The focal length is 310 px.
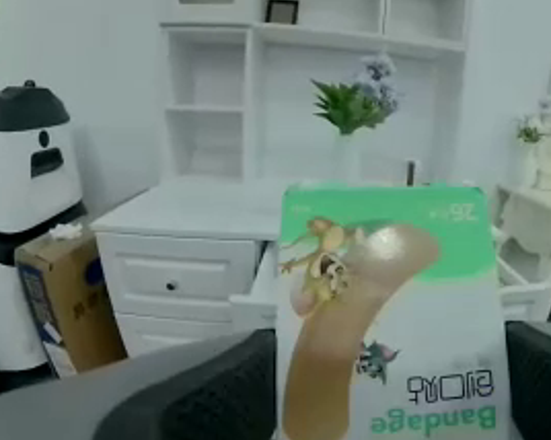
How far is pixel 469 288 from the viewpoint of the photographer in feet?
0.279

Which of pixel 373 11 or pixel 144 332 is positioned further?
pixel 373 11

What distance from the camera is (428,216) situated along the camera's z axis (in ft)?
0.303

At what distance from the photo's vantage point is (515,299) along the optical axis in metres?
0.449

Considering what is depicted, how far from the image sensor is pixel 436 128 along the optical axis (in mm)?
1070

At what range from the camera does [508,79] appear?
98.7 cm

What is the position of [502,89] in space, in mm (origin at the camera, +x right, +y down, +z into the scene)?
(942, -563, 1007)

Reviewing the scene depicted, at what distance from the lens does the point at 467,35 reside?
76.7 centimetres

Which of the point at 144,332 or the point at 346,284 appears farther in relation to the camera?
the point at 144,332

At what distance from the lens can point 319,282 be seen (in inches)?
3.94

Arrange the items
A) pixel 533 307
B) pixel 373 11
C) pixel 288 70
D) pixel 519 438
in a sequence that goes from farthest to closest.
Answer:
pixel 288 70 → pixel 373 11 → pixel 533 307 → pixel 519 438

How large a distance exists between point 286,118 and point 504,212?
41.46 inches

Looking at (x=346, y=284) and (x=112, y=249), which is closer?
(x=346, y=284)

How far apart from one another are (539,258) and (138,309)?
134.6 cm

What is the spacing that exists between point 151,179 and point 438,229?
1358mm

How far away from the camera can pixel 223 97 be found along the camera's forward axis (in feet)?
3.871

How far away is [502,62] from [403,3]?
510mm

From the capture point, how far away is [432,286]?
88 mm

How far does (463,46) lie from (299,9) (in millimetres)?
625

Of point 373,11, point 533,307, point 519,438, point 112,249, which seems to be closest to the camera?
point 519,438

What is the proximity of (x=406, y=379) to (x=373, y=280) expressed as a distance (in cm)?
3.2

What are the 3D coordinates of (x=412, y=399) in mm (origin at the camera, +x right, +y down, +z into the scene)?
(37, 56, 82)

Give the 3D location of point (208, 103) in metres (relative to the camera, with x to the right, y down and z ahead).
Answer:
(-0.273, -0.438, 1.196)
